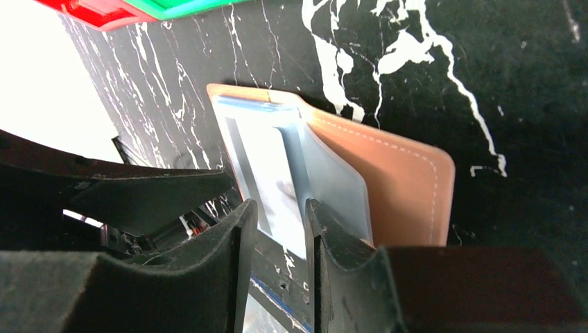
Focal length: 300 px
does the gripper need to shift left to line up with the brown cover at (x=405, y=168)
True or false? false
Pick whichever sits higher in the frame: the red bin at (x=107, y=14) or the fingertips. the red bin at (x=107, y=14)
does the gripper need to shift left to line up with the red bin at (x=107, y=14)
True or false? true
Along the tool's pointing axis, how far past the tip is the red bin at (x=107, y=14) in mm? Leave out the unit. 119
